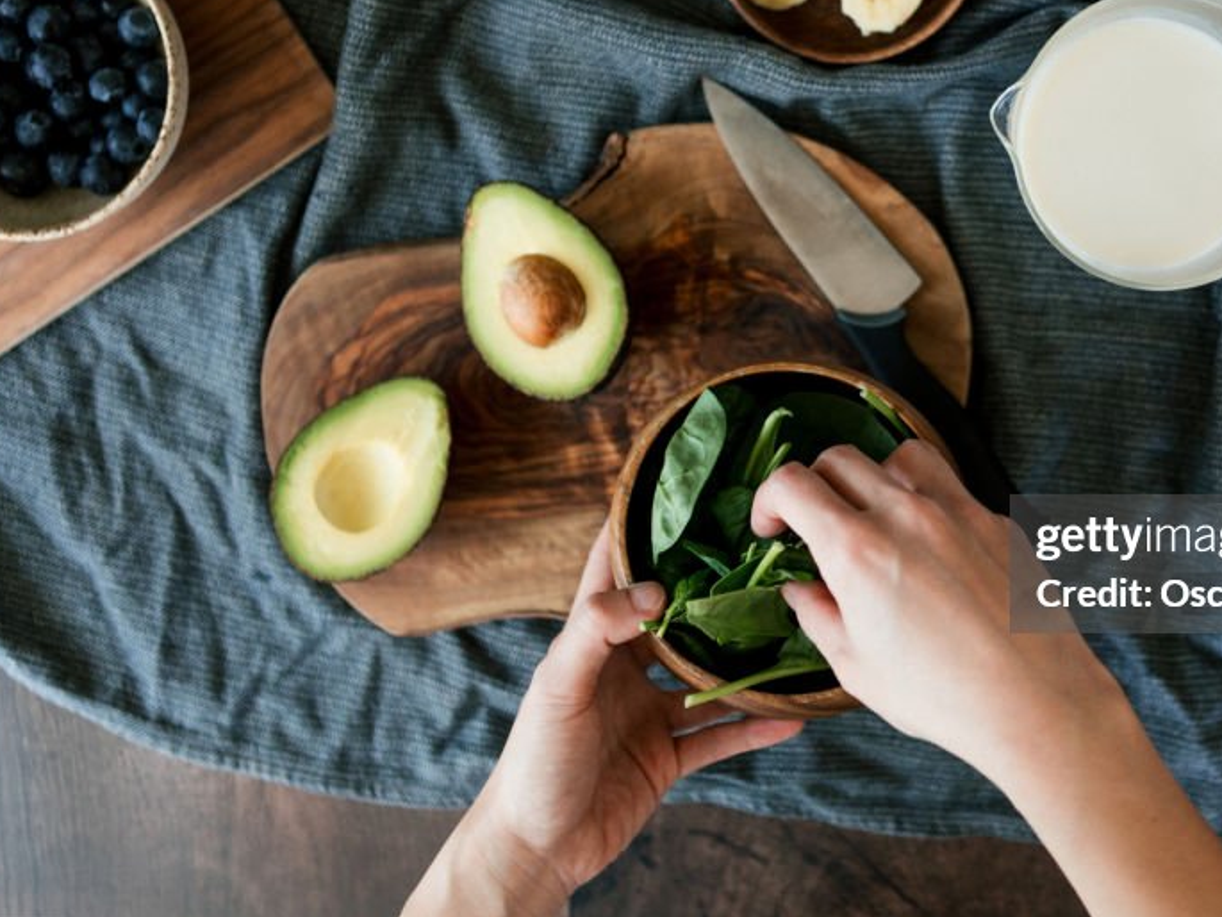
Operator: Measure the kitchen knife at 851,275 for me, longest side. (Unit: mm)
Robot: 214
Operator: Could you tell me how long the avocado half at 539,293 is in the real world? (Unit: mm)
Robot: 92
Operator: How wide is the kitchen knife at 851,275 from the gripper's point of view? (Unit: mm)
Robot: 33
